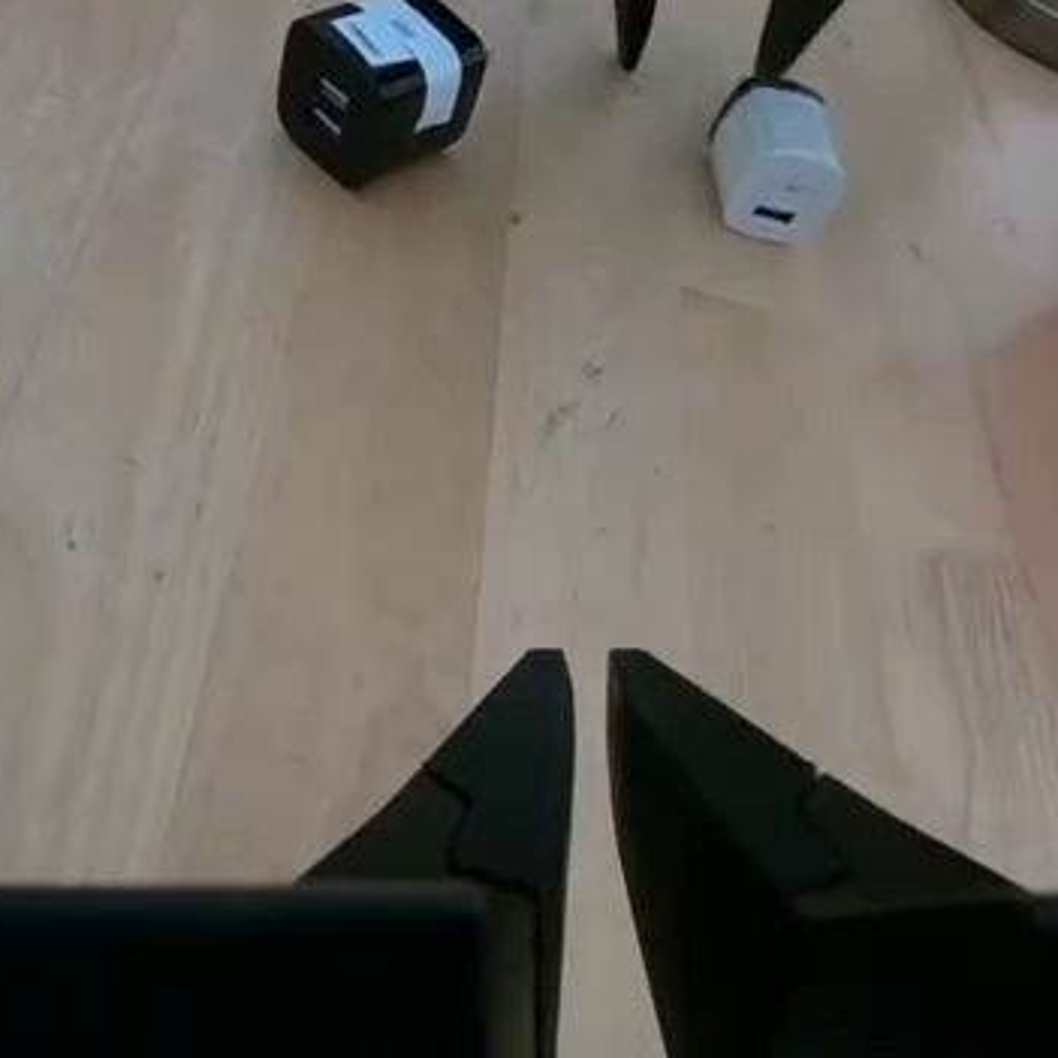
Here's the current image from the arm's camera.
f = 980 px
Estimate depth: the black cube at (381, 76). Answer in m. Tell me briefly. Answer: 0.220 m or so.
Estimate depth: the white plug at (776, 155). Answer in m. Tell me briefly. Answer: 0.265 m or so.
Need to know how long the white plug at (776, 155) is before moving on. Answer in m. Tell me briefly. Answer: 0.048 m, roughly.
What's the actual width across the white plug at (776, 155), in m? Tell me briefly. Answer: Probably around 0.033 m.
